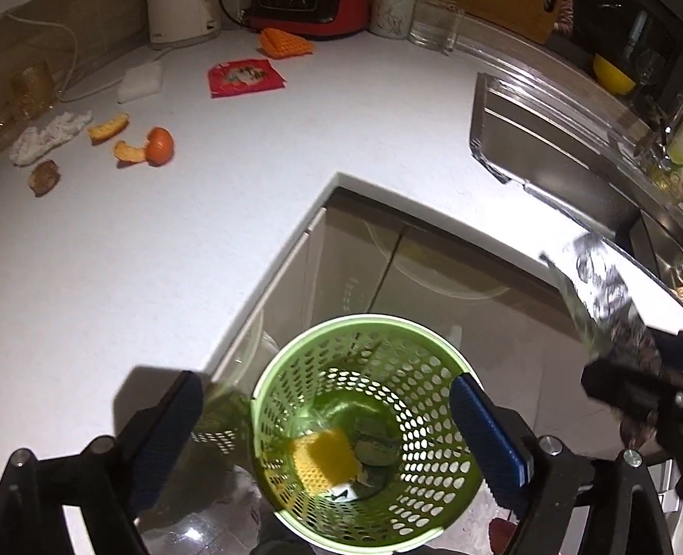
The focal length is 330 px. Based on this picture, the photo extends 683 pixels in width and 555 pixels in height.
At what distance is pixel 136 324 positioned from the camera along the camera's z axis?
0.175 meters

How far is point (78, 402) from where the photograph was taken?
0.463ft

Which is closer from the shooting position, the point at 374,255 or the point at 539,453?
the point at 539,453

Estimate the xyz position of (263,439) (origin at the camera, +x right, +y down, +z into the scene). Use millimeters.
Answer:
(-82, 174, 317)

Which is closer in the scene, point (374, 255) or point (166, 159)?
point (166, 159)

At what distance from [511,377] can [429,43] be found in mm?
649

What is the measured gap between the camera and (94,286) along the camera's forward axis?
184mm

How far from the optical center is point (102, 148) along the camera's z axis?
0.880 ft

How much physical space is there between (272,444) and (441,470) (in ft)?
0.731

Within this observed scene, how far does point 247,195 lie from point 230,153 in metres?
0.063

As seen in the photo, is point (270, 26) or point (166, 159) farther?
point (270, 26)

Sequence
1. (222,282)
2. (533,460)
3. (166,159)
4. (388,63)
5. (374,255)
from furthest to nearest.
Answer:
(388,63) → (374,255) → (166,159) → (222,282) → (533,460)

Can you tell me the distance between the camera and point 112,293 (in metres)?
0.184

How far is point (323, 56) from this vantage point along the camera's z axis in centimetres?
43.7

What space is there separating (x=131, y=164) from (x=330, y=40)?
0.449 metres

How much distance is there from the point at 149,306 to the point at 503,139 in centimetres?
69.9

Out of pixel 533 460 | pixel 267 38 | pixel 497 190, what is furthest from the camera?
pixel 267 38

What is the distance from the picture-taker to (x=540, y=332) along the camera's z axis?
33.0cm

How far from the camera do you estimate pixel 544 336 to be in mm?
332

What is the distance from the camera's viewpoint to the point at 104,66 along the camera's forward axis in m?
0.424

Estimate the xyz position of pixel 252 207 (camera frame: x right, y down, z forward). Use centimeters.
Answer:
(-6.6, -5.3, 23.7)

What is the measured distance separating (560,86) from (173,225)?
80.4 centimetres

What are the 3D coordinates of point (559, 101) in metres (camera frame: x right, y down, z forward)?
(0.495, -0.400, 0.543)
